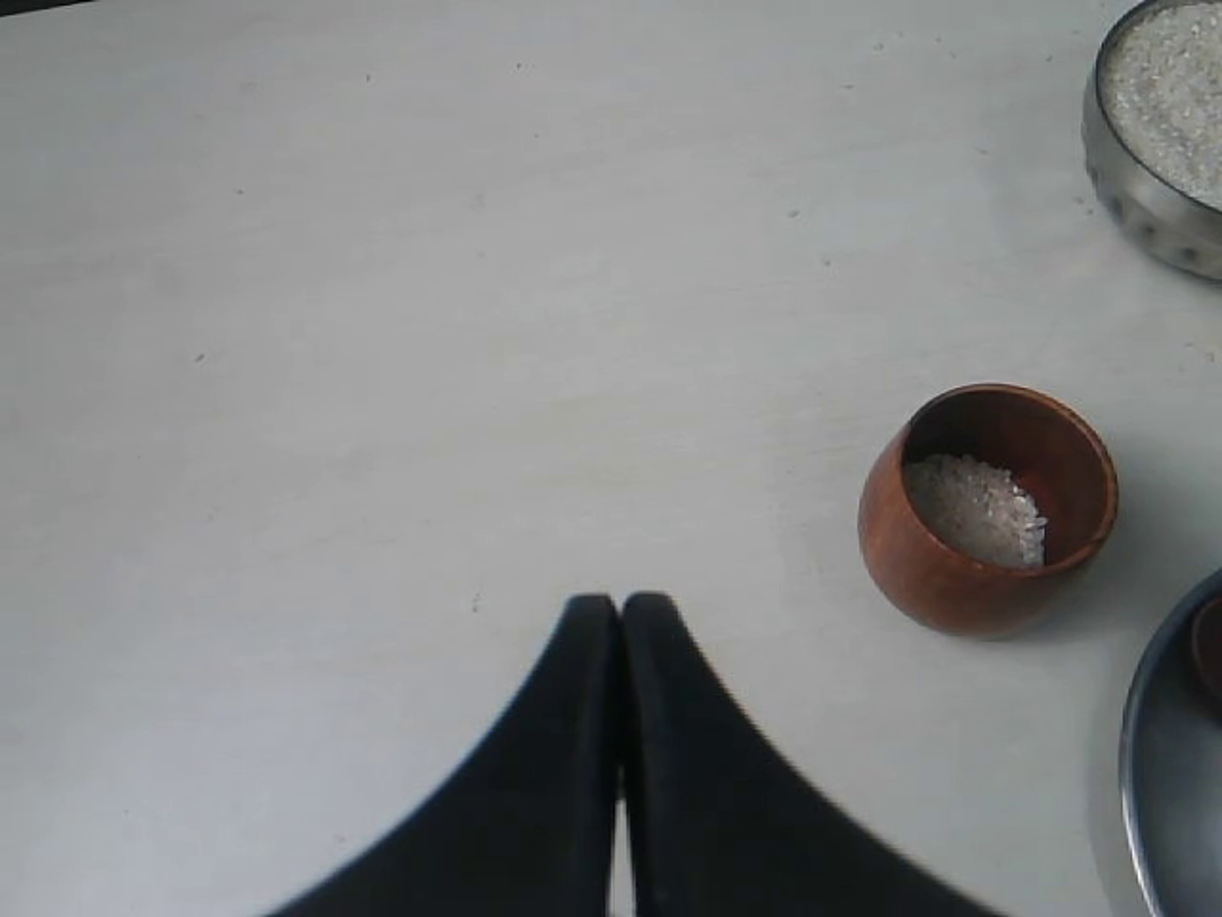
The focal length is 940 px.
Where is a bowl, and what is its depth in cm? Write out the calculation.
Position in the image: (1012, 428)
Endpoints: (894, 605), (1070, 411)
Size in the image = √((1070 − 894)² + (605 − 411)²) = 262 px
Physical size ≈ 8.8 cm
Distance = focal length × physical size ÷ size in the image = 940 × 8.8 ÷ 262 = 31.6 cm
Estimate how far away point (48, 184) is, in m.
0.502
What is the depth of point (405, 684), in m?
0.362
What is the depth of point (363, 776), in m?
0.348
